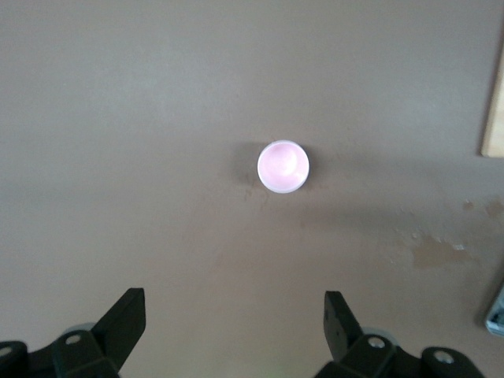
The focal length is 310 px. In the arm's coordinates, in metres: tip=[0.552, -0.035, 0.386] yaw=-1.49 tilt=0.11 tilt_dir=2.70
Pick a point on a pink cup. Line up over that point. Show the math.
Pink cup: at (282, 164)
Spot straight below the gripper: (260, 187)
Gap right in the image ≈ 0.039 m
Gap up in the image ≈ 0.043 m
Image right, in the arm's axes = (cos(yaw), sin(yaw)) = (cos(-1.49), sin(-1.49)) = (0.081, -0.997)
Image up, in the arm's axes = (-sin(yaw), cos(yaw)) = (0.997, 0.081)
Move = gap right × image right + gap up × image up = 0.039 × (0.081, -0.997) + 0.043 × (0.997, 0.081) = (0.046, -0.035) m
New position = tip + move = (0.552, -0.035) + (0.046, -0.035) = (0.598, -0.070) m
Length of the move = √(0.046² + (-0.035)²) = 0.058 m
Lined up to begin with (within 0.02 m)? 0.058 ≥ 0.02, so no
